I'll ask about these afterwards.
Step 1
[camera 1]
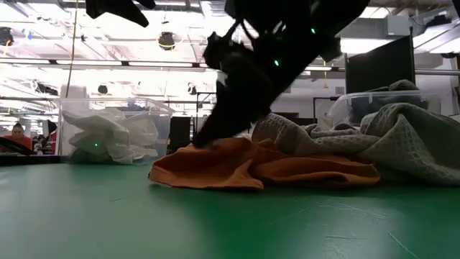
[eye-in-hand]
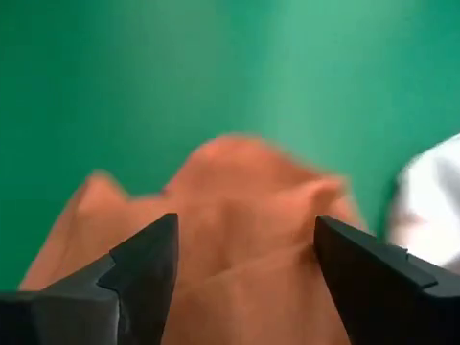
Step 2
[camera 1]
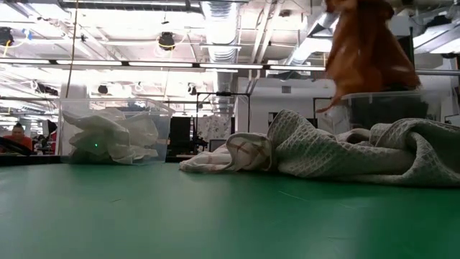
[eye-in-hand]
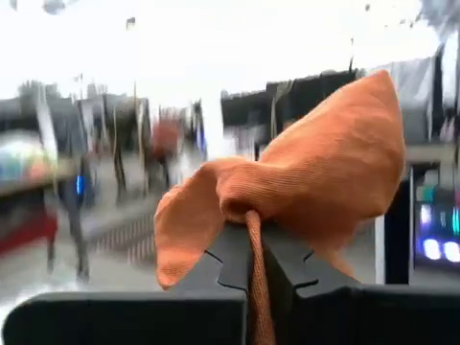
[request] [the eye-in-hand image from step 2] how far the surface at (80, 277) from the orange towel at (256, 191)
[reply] 296.3 centimetres
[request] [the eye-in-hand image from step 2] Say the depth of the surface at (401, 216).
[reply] 164.5 centimetres
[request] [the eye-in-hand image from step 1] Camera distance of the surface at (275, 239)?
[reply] 11.0 centimetres
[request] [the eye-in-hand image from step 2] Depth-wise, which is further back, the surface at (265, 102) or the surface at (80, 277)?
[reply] the surface at (265, 102)
